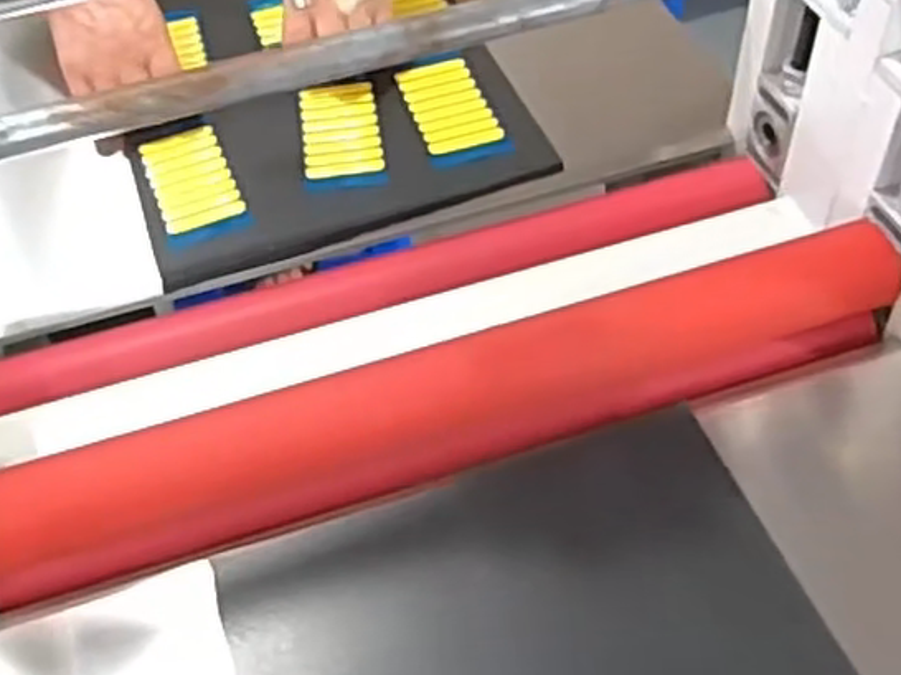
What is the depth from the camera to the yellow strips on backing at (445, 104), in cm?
75.9
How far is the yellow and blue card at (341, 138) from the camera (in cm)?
74.6
